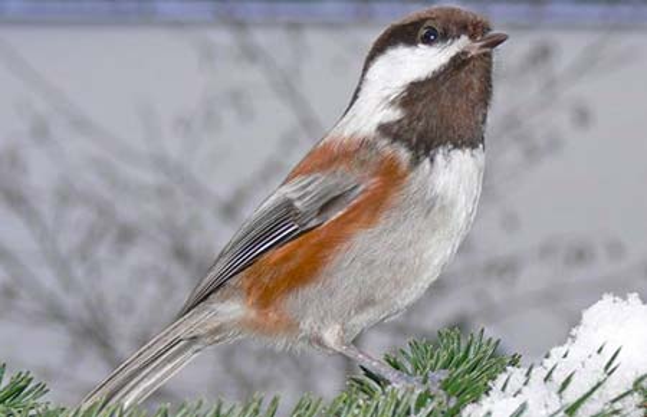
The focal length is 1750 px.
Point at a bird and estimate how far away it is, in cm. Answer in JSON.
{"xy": [350, 213], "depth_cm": 37.6}
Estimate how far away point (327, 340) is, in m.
0.38
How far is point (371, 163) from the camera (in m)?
0.38
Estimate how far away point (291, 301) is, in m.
0.38
